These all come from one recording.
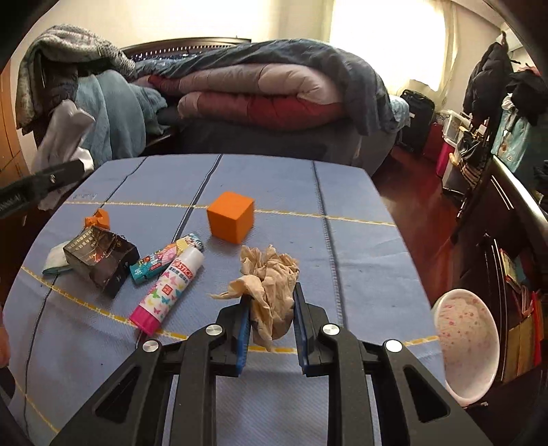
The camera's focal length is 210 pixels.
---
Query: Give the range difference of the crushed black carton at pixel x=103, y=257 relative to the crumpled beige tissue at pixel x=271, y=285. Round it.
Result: ~6cm
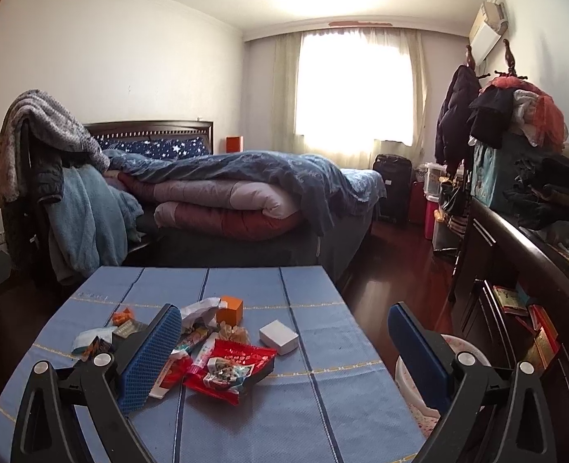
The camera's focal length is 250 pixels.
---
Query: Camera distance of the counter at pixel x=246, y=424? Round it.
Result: ~22cm
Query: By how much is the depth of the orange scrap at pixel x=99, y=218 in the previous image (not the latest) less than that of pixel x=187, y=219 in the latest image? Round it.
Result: 60cm
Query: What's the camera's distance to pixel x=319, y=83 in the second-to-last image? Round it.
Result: ~33cm
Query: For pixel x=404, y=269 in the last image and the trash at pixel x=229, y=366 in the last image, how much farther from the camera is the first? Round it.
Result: ~144cm
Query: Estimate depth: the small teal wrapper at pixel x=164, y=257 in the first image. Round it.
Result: ~18cm
